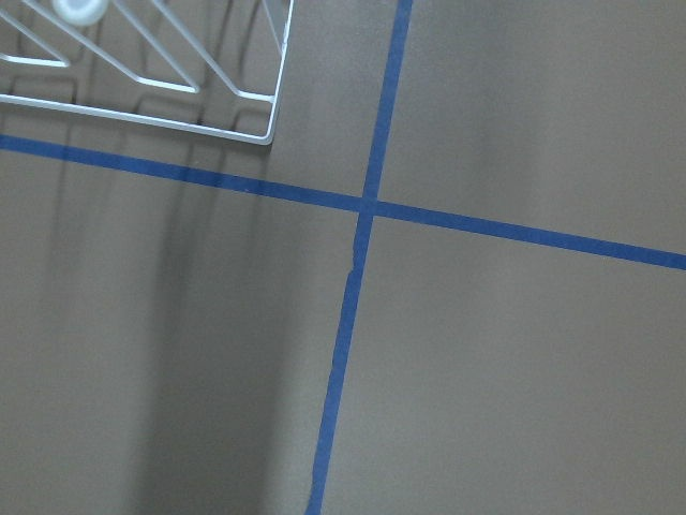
Tell me how far it is between the spot at x=212, y=354 and the spot at x=327, y=248.
[a] 6cm [b] 10cm
Answer: b
depth from camera for the spot at x=310, y=279
[a] 21cm [b] 52cm [c] 33cm
Answer: c
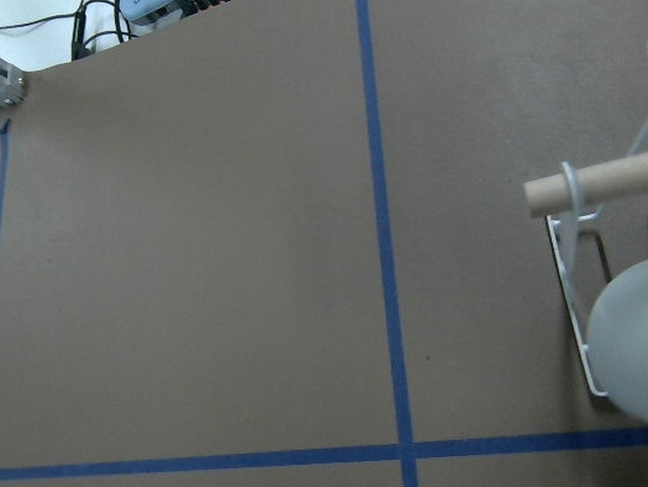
Tell me how far it is between the spot at x=452, y=410 and the spot at x=220, y=372.
[a] 35cm [b] 17cm
Answer: b
depth from camera for the spot at x=338, y=228
[a] 42cm [b] 22cm
Answer: a
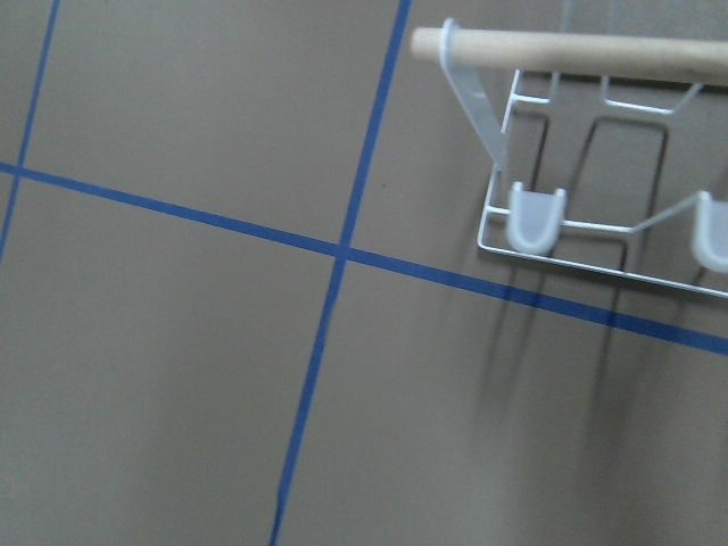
Tell me how far it is between the spot at x=121, y=518 and the spot at x=655, y=321.
[a] 24cm [b] 12cm [c] 48cm [d] 95cm
Answer: c
depth from camera for the spot at x=156, y=412
[a] 86cm [b] 47cm
Answer: b
